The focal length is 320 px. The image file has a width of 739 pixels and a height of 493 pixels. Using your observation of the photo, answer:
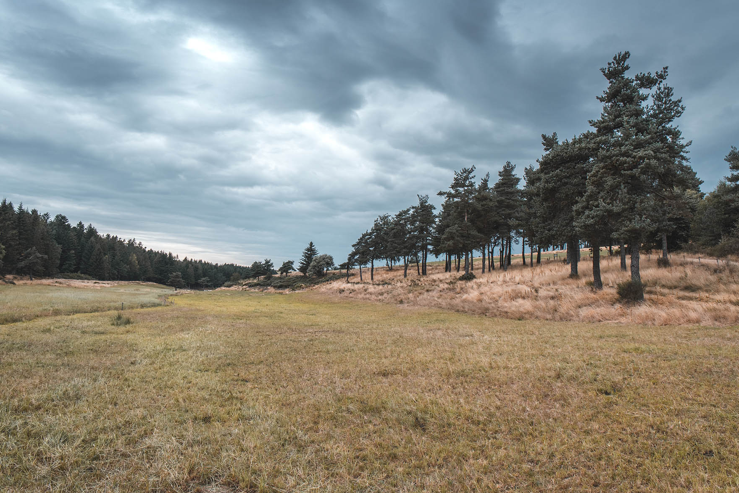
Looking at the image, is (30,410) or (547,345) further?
(547,345)

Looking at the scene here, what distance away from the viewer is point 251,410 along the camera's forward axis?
6.46m

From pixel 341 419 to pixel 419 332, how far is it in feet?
32.1

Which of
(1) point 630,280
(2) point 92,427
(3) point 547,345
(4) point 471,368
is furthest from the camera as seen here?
(1) point 630,280

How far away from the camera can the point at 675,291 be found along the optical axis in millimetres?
19773

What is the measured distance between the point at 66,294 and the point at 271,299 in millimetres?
21205

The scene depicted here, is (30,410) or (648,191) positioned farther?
(648,191)

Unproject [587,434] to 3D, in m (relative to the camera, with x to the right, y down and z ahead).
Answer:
(3.64, 3.13, 5.25)

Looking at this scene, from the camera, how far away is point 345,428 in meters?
5.79

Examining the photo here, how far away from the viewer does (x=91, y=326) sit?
15.4 metres

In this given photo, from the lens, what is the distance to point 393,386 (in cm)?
779

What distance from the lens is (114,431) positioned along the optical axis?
5.47 m

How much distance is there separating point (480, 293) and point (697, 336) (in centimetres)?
1579

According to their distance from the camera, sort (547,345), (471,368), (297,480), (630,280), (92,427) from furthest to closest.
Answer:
(630,280) > (547,345) > (471,368) > (92,427) > (297,480)

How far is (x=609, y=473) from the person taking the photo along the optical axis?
4314 millimetres

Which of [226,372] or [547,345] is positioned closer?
[226,372]

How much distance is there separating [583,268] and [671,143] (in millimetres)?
17616

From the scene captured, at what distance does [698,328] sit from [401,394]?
13769 millimetres

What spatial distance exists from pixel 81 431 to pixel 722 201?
2472 inches

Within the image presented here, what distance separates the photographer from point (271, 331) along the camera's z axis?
16.1 meters

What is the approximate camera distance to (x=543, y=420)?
5.83 meters

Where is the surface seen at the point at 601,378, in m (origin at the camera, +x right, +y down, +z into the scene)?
(5.50, 3.14, 7.45)

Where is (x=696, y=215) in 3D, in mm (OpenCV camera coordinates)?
(51807, -4890, 49138)
